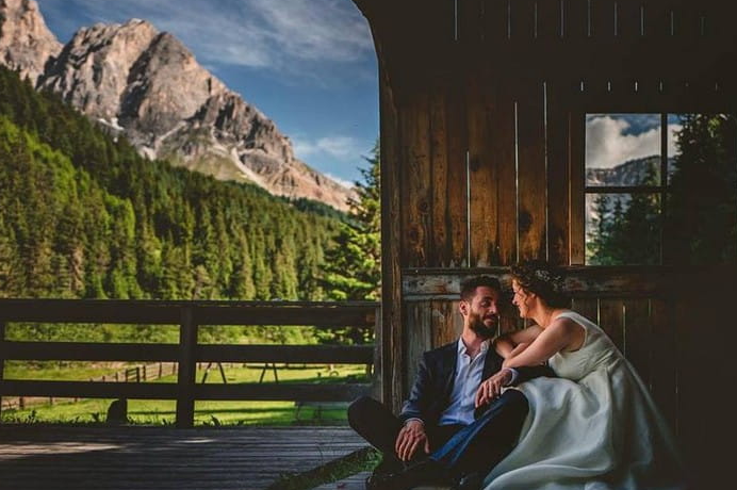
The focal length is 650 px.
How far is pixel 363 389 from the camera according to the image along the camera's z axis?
565cm

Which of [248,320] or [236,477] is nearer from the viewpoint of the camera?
[236,477]

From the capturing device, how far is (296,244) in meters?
77.9

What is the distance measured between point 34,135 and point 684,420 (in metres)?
74.2

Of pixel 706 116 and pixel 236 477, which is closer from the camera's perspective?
pixel 236 477

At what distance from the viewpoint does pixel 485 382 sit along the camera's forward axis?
11.1ft

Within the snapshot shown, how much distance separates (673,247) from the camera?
470 centimetres

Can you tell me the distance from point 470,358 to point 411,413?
46 cm

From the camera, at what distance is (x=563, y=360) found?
3385 millimetres

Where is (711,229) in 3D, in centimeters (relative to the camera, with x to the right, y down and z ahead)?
(522, -23, 999)

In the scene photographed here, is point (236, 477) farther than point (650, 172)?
No

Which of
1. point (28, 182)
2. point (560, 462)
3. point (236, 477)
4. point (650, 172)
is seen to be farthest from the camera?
point (28, 182)

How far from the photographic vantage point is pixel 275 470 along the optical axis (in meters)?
4.07

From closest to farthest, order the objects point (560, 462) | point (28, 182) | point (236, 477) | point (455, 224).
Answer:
point (560, 462)
point (236, 477)
point (455, 224)
point (28, 182)

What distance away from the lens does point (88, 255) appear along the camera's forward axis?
58245 millimetres

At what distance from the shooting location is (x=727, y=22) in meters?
4.76

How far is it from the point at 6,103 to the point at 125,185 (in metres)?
13.9

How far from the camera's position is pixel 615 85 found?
4735 millimetres

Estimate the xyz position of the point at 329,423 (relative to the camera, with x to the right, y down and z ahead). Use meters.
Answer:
(-0.37, 1.71, 6.21)

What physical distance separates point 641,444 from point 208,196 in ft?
246

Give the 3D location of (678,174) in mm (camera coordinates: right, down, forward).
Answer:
(3356, -766, 7109)

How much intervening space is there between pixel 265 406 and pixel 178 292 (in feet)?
129

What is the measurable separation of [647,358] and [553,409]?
5.85 feet
